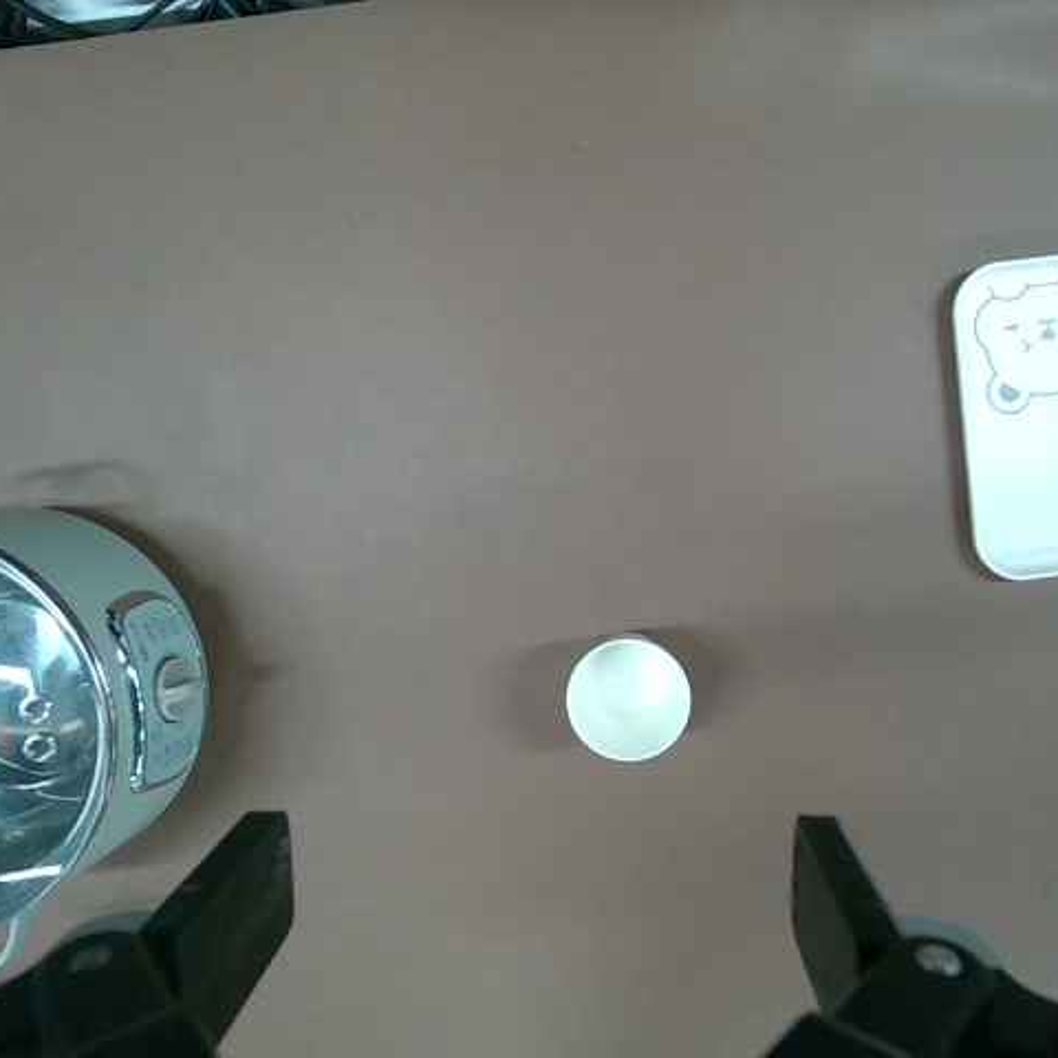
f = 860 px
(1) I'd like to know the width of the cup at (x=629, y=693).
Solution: 83 mm
